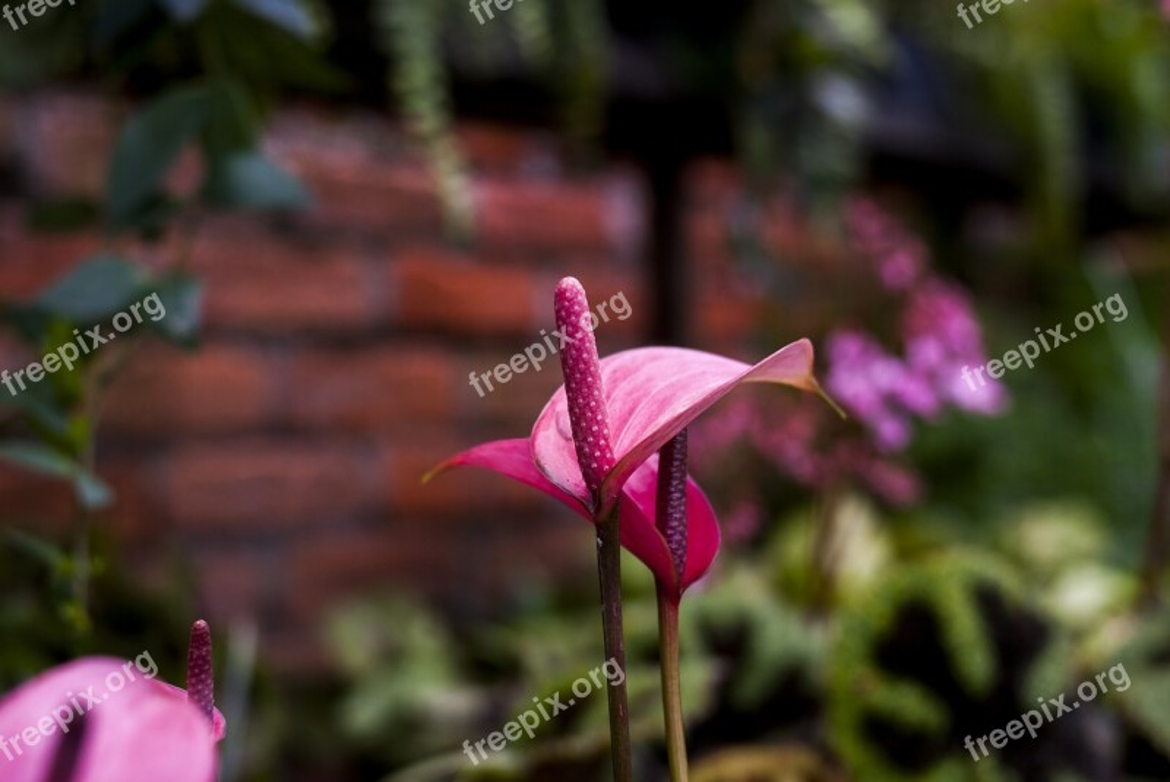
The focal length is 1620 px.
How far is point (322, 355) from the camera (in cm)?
162.5
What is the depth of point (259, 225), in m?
1.568
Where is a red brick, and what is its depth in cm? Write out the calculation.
Pixel: (263, 486)
Edge pixels: (163, 488), (369, 481)
Span in pixels = √((369 - 163)² + (488 - 481)²) = 206 px
Actual span ≈ 20.0 cm
Distance from the camera = focal length × actual span / span in pixels = 1620 × 20.0 / 206 = 157.3 cm
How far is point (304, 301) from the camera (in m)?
1.603
